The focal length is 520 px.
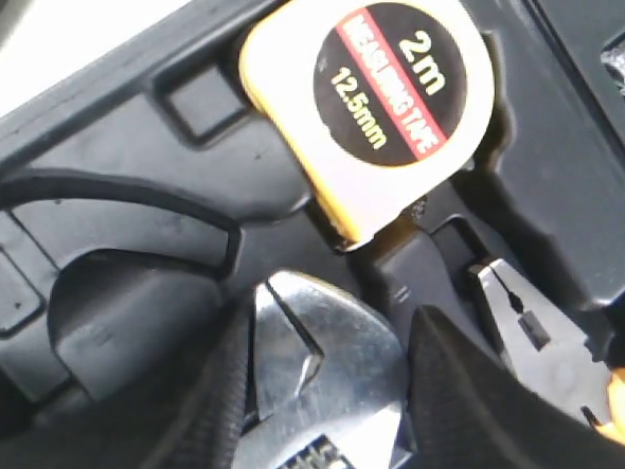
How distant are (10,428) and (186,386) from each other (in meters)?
0.064

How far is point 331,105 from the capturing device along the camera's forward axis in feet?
0.400

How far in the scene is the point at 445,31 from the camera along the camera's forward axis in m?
0.125

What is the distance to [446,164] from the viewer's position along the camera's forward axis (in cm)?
12.8

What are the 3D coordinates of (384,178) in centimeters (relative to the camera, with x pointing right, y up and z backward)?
(1.7, 1.4, -12.5)

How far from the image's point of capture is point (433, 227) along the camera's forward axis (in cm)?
14.9

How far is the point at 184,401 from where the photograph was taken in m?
0.074

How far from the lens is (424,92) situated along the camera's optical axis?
0.411 feet

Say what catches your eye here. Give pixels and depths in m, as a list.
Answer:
- yellow tape measure (373, 94): 0.123 m
- silver adjustable wrench (320, 379): 0.116 m

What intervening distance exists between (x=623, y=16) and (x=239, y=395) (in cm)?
13.8

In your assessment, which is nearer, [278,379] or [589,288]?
[278,379]

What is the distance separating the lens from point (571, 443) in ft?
0.219

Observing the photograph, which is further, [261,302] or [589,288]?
[589,288]

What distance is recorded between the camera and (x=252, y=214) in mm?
123

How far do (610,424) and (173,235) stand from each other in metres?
0.132

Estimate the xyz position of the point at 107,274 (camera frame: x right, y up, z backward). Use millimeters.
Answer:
(-48, -9, -123)

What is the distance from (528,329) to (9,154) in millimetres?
135
